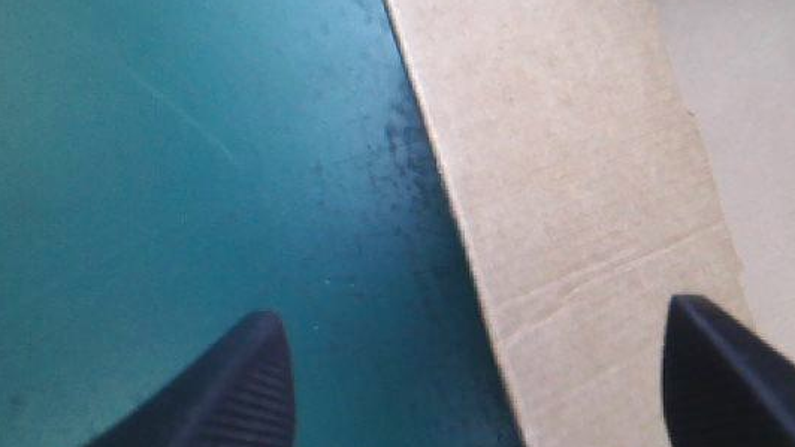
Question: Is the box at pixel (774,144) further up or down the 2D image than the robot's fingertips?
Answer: Up.

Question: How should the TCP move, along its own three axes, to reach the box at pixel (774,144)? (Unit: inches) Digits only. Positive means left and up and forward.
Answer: -5.0, -1.1, 7.3

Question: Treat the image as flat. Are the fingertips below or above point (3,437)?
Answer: Above.

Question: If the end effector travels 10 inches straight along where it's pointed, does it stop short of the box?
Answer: Nope.

